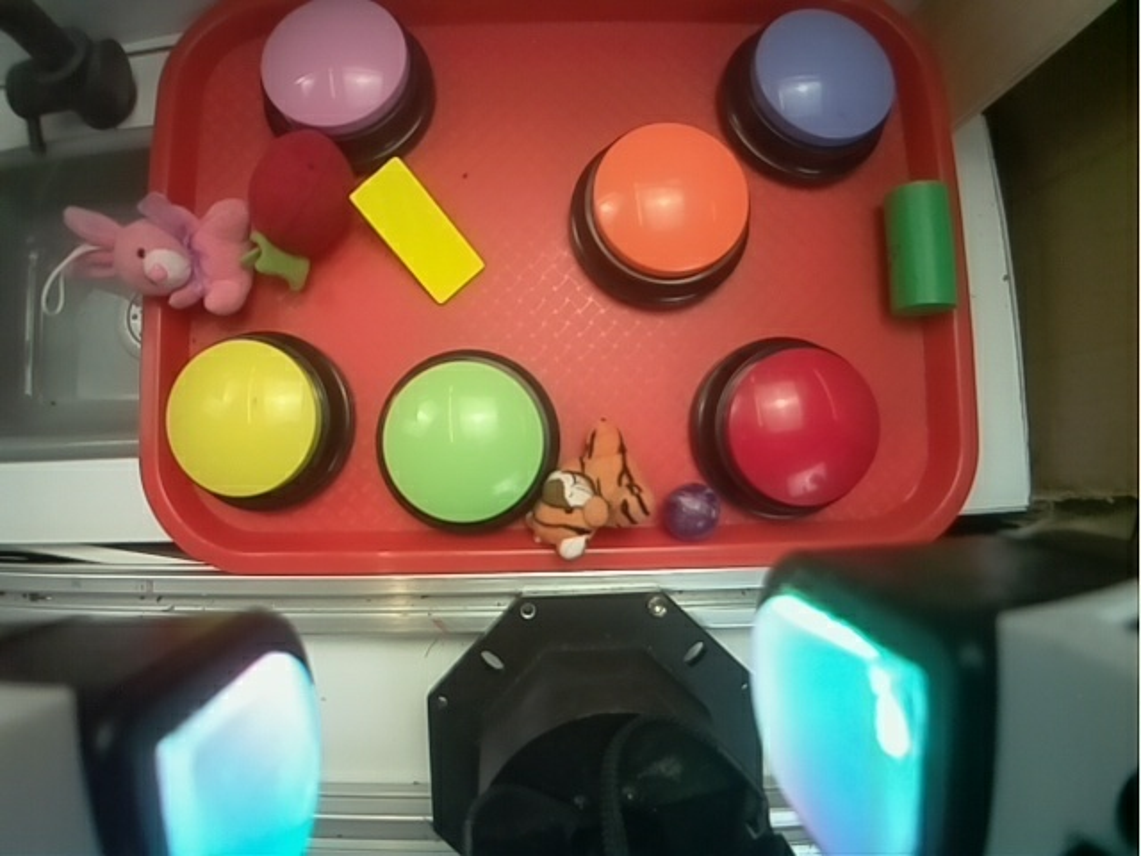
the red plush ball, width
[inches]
1.8 in
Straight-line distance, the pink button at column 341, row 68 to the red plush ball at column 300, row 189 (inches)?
2.4 in
